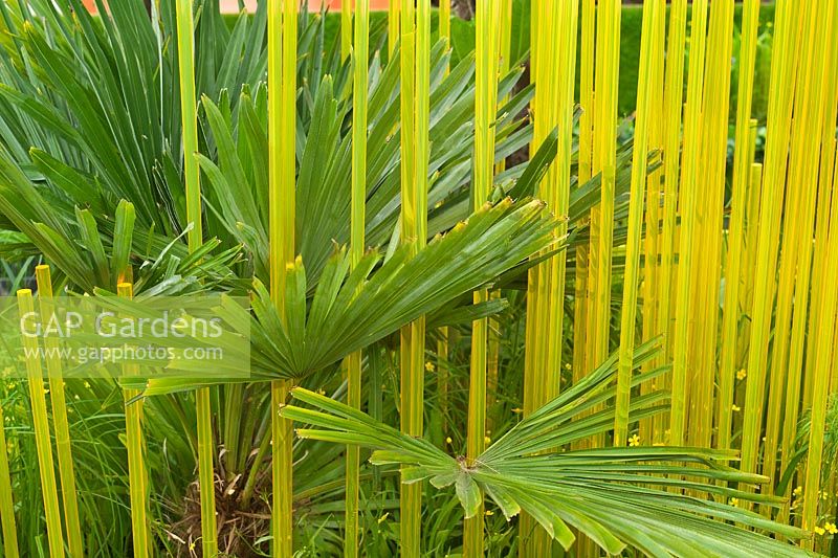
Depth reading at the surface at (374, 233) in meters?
2.02 metres
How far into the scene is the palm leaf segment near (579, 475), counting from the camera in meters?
1.80 metres
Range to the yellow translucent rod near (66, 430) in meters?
1.91 metres
